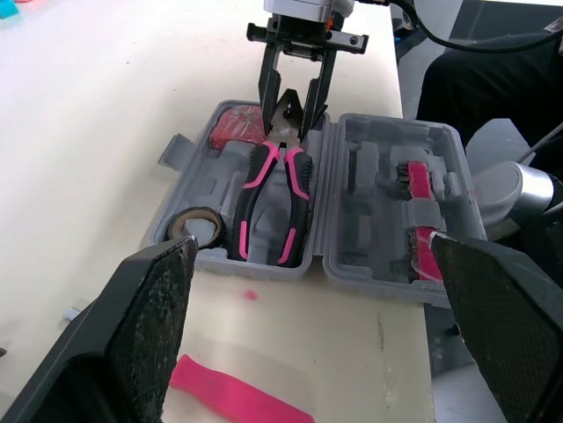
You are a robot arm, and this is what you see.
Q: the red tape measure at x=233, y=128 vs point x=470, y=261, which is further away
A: red tape measure at x=233, y=128
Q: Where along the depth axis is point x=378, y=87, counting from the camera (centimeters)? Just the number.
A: 42.3
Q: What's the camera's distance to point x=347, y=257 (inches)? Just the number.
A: 10.1
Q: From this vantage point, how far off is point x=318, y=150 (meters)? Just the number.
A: 0.321
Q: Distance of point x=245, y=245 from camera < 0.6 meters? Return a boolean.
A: true
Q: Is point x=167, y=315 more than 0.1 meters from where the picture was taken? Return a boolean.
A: false
